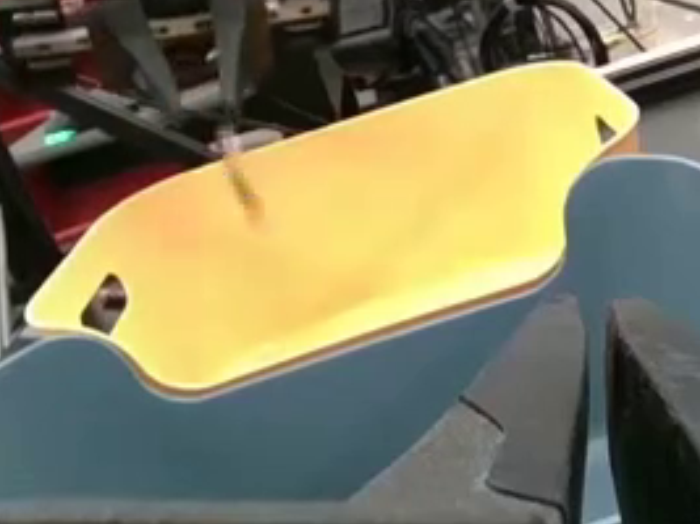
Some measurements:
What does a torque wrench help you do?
It helps you tighten a bolt to a set torque.
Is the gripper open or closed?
Slightly open
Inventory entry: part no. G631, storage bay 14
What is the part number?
G631
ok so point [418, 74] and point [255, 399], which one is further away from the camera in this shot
point [418, 74]
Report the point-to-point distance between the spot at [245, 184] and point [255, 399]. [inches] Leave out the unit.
7.9
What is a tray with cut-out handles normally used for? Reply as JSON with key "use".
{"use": "carrying or holding items"}
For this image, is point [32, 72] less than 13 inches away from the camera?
no
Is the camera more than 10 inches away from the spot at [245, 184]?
yes
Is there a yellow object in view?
Yes, there is a yellow object in view.
